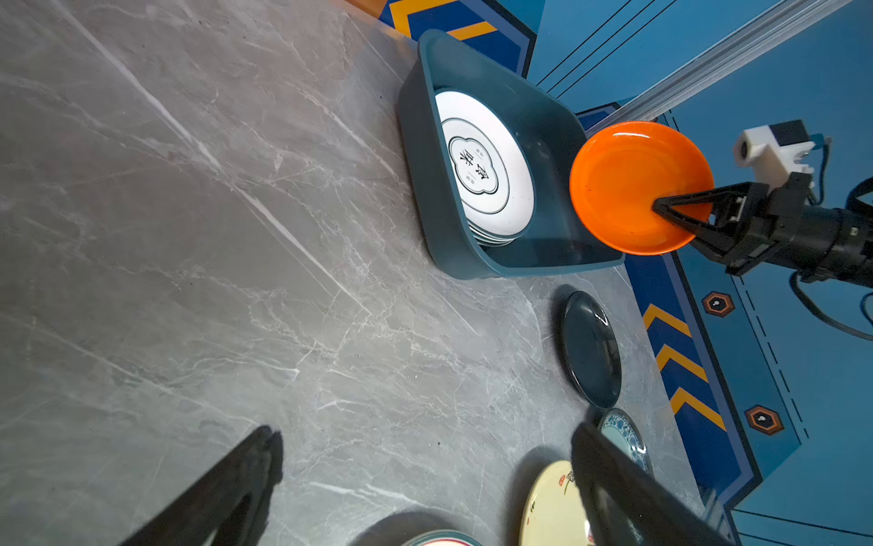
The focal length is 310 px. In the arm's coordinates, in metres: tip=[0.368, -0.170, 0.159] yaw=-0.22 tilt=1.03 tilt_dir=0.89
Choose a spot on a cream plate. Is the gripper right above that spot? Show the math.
Cream plate: at (556, 520)
Where the gripper would land: (291, 428)
Error right in the image ≈ 0.275 m
Error up in the image ≈ -0.089 m
Image right, in the arm's axes = (cos(yaw), sin(yaw)) = (cos(-0.22), sin(-0.22)) = (0.976, -0.218)
Image up, in the arm's axes = (-sin(yaw), cos(yaw)) = (0.218, 0.976)
Move = error right × image right + error up × image up = 0.275 × (0.976, -0.218) + (-0.089) × (0.218, 0.976) = (0.249, -0.147) m
Target = tip + move = (0.368, -0.170) + (0.249, -0.147) = (0.617, -0.317) m
Length of the move = √(0.249² + (-0.147)²) = 0.289 m
Lined up (within 0.02 m)? 0.289 ≥ 0.02, so no
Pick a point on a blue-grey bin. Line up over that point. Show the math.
Blue-grey bin: at (556, 249)
Where the gripper would land: (291, 428)
Error right in the image ≈ 0.358 m
Error up in the image ≈ 0.223 m
Image right, in the arm's axes = (cos(yaw), sin(yaw)) = (cos(-0.22), sin(-0.22)) = (0.976, -0.218)
Image up, in the arm's axes = (-sin(yaw), cos(yaw)) = (0.218, 0.976)
Move = error right × image right + error up × image up = 0.358 × (0.976, -0.218) + 0.223 × (0.218, 0.976) = (0.398, 0.140) m
Target = tip + move = (0.368, -0.170) + (0.398, 0.140) = (0.766, -0.030) m
Length of the move = √(0.398² + 0.140²) = 0.422 m
Already lined up (within 0.02 m)? 0.422 ≥ 0.02, so no
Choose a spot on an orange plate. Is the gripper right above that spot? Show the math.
Orange plate: at (638, 162)
Where the gripper would land: (291, 428)
Error right in the image ≈ 0.325 m
Error up in the image ≈ 0.267 m
Image right, in the arm's axes = (cos(yaw), sin(yaw)) = (cos(-0.22), sin(-0.22)) = (0.976, -0.218)
Image up, in the arm's axes = (-sin(yaw), cos(yaw)) = (0.218, 0.976)
Move = error right × image right + error up × image up = 0.325 × (0.976, -0.218) + 0.267 × (0.218, 0.976) = (0.375, 0.190) m
Target = tip + move = (0.368, -0.170) + (0.375, 0.190) = (0.743, 0.020) m
Length of the move = √(0.375² + 0.190²) = 0.420 m
Lined up (within 0.02 m)? 0.420 ≥ 0.02, so no
